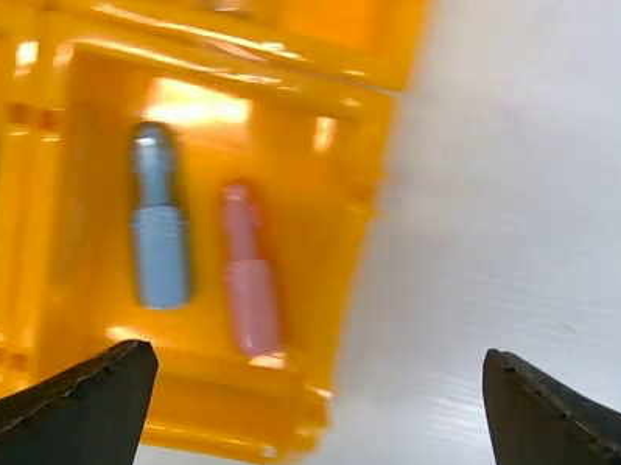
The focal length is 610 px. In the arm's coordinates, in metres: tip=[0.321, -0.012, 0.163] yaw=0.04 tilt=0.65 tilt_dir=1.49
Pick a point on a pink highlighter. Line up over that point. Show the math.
Pink highlighter: pixel (251, 293)
Where the gripper would land: (299, 250)
Offset right in the picture: about -0.023 m
Offset up in the picture: about -0.018 m
Picture right, in the arm's axes = (cos(yaw), sin(yaw)) = (cos(0.04), sin(0.04)) = (0.999, 0.040)
Picture up, in the arm's axes = (-sin(yaw), cos(yaw)) = (-0.040, 0.999)
Move = offset right * picture right + offset up * picture up = -0.023 * (0.999, 0.040) + (-0.018) * (-0.040, 0.999) = (-0.022, -0.019) m
Target = tip + move = (0.321, -0.012) + (-0.022, -0.019) = (0.299, -0.031) m
Length of the move = sqrt((-0.022)^2 + (-0.019)^2) = 0.029 m
Lined up before the move (within 0.02 m)? 0.029 >= 0.02, so no
